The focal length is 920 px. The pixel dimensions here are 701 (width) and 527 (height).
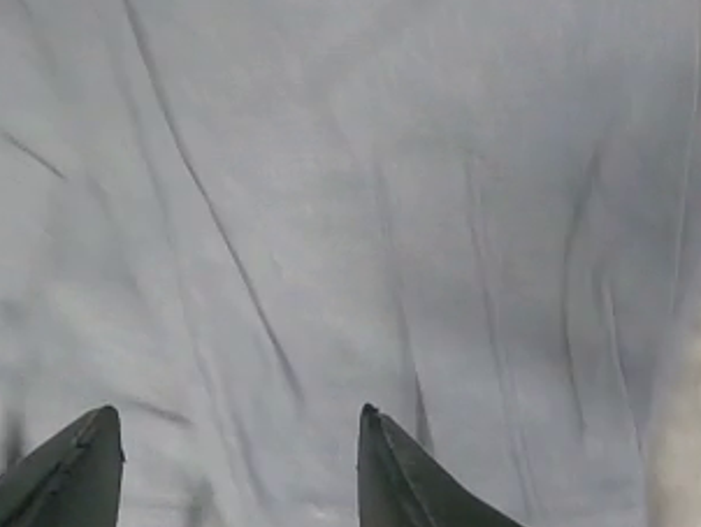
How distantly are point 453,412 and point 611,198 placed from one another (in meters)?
0.069

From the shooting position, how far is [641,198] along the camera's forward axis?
0.745 feet

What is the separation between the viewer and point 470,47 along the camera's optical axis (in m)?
0.217

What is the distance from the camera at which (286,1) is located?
215 millimetres

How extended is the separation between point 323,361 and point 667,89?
0.107 metres

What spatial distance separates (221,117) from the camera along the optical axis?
0.226 meters

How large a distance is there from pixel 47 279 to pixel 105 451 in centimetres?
12.2

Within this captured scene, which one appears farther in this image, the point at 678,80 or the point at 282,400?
the point at 282,400

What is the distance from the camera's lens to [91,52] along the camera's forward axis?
0.222 metres

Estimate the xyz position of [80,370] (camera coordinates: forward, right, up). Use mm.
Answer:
(253, -77, -30)

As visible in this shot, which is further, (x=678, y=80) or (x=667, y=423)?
(x=667, y=423)

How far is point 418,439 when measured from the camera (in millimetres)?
251

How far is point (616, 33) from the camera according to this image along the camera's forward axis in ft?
0.706

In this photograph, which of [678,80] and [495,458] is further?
[495,458]

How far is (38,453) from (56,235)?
0.135 metres

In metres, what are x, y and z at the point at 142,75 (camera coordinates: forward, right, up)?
(0.224, -0.051, 0.046)

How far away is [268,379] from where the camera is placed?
250 millimetres
